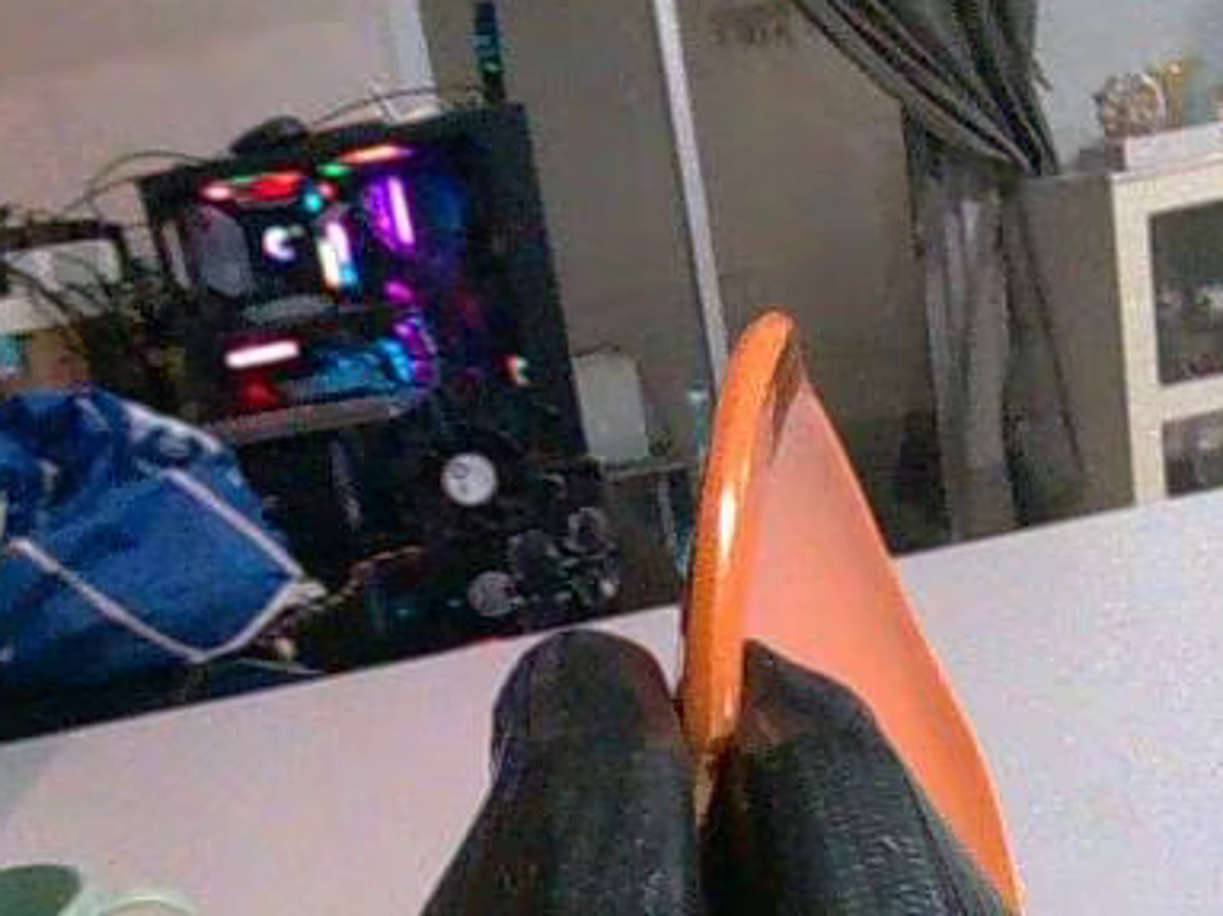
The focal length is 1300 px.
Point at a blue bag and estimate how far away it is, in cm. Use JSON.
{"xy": [97, 550], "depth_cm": 96.3}
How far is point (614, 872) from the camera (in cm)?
6.5
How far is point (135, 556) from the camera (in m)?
0.971
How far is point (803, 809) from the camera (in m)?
0.072
